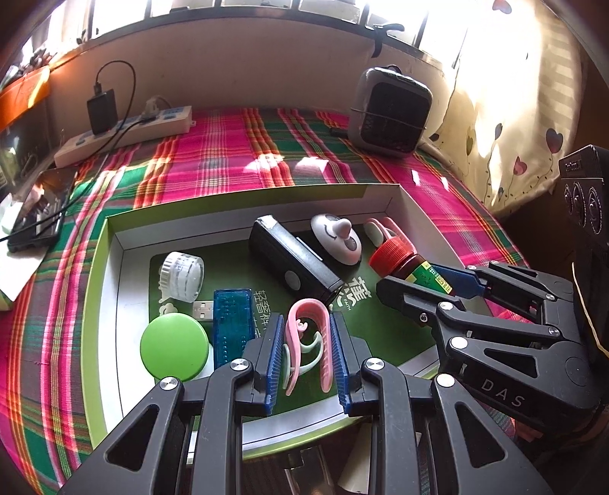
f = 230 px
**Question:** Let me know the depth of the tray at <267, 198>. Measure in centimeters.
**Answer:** approximately 16.0 centimeters

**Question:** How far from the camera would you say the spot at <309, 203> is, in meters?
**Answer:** approximately 0.177 meters

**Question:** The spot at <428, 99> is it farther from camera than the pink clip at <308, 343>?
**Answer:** yes

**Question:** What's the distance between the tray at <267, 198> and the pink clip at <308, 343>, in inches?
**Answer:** approximately 3.9 inches

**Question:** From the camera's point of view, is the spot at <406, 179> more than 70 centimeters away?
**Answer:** no

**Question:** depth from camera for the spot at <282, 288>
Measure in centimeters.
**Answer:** approximately 14.9 centimeters

